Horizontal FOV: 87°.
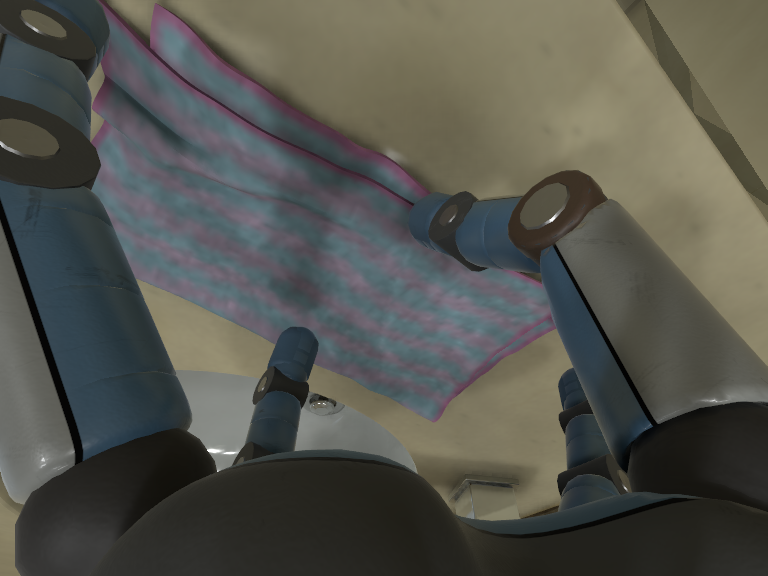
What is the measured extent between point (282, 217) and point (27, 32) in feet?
0.379

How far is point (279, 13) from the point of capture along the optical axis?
0.471ft

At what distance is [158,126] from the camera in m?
0.162

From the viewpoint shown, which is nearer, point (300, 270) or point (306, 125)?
point (306, 125)

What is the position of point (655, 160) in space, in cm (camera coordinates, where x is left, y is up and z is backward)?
(-12.1, 5.7, -17.9)

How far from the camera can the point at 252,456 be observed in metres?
0.155

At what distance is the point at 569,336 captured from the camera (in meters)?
0.072

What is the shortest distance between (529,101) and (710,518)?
0.160 metres

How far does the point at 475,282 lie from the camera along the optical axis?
219 millimetres

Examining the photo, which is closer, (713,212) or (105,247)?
(105,247)

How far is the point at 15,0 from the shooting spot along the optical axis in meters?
0.087

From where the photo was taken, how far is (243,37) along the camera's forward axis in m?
0.149

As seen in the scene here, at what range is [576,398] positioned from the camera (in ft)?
0.642

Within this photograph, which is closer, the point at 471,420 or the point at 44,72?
the point at 44,72

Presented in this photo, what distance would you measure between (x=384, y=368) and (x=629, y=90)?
19.9 cm

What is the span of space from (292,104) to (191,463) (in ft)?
0.484

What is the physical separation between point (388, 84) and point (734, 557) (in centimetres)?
16.4

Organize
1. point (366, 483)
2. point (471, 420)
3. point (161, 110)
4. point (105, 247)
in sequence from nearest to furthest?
point (366, 483) < point (105, 247) < point (161, 110) < point (471, 420)

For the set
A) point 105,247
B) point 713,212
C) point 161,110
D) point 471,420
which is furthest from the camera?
point 471,420

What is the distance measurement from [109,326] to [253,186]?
0.131m

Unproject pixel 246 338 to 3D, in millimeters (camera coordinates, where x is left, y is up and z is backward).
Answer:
(88, -32, -258)

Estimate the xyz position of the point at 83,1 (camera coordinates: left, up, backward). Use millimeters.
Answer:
(77, 73, -103)

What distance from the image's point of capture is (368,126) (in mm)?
170
